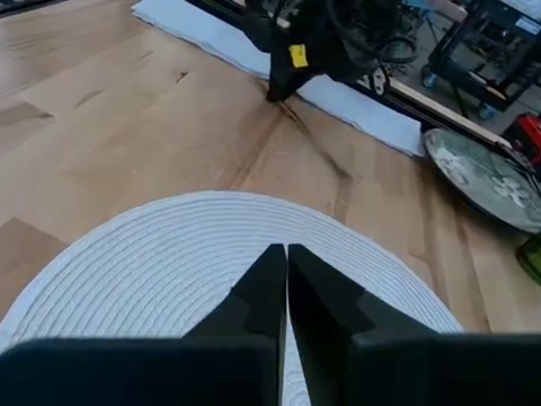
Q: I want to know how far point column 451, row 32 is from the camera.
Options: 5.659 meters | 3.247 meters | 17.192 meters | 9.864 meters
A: 3.247 meters
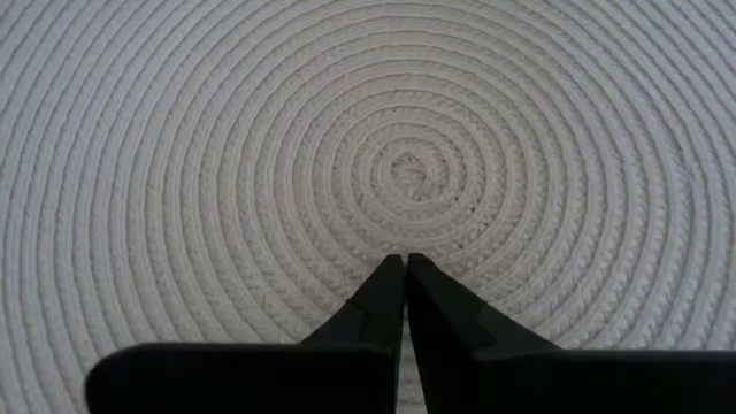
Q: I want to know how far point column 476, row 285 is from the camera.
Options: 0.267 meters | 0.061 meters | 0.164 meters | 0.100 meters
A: 0.100 meters
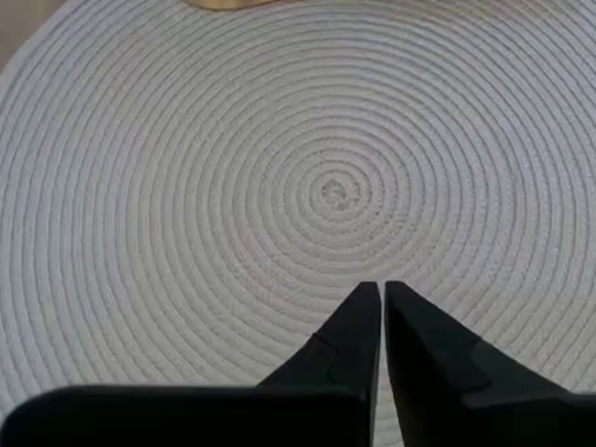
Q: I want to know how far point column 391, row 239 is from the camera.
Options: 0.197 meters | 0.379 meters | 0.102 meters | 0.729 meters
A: 0.197 meters
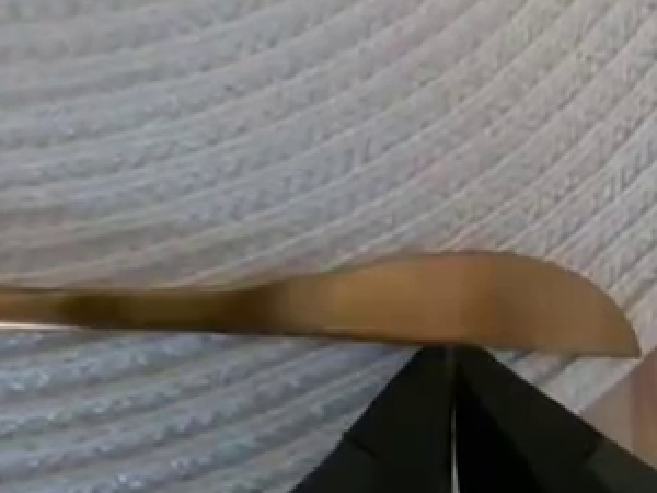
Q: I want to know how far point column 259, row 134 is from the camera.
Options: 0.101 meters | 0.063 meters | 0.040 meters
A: 0.101 meters
